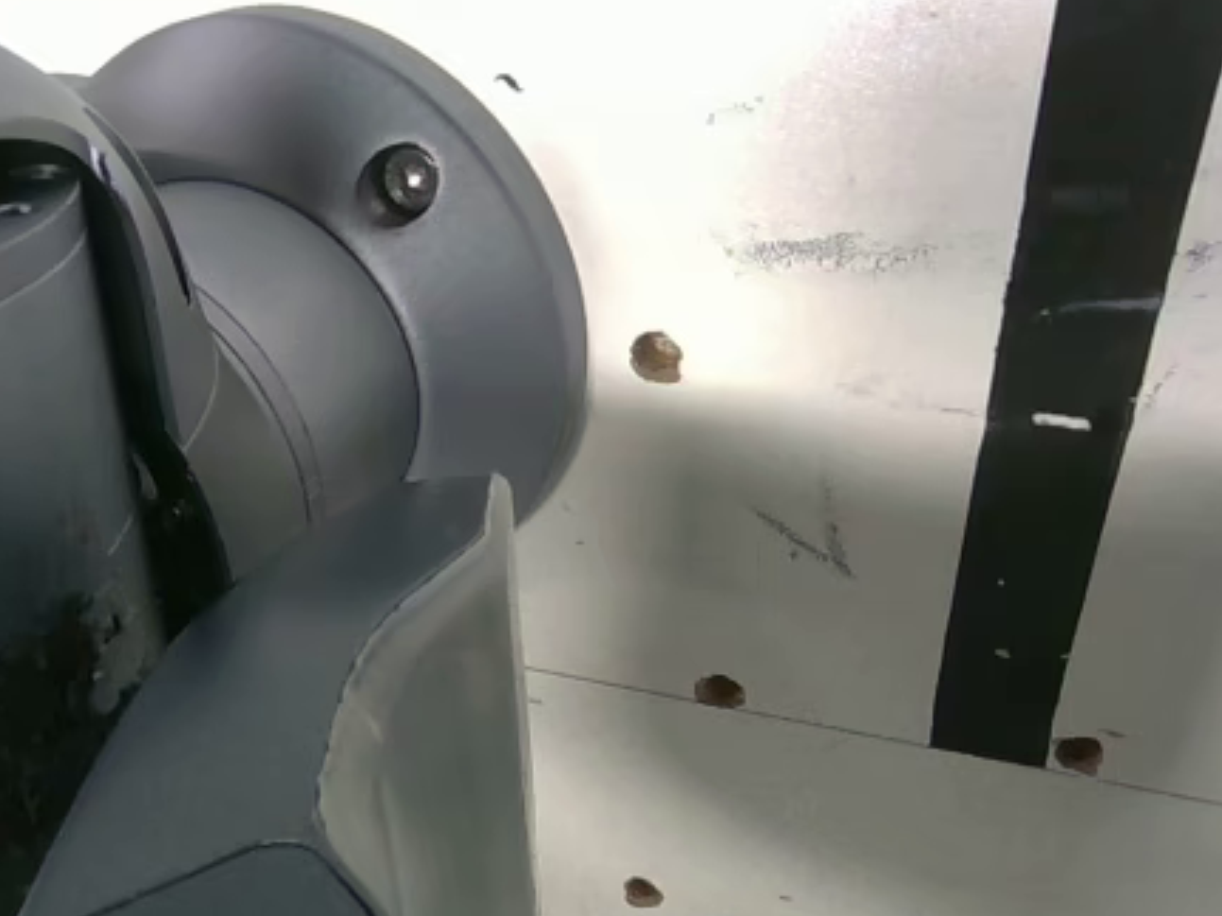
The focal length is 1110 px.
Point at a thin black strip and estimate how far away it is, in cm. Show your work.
Position in the image: (1075, 336)
Opposite edges: (1004, 310), (1152, 339)
Size in pixels = √((1152 - 1004)² + (339 - 310)²) = 151 px
Actual size ≈ 2.0 cm
Distance = focal length · actual size / size in pixels = 1110 · 2.0 / 151 = 14.7 cm
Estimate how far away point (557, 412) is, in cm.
18.5
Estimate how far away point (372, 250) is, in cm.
16.7
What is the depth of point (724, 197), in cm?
16.4
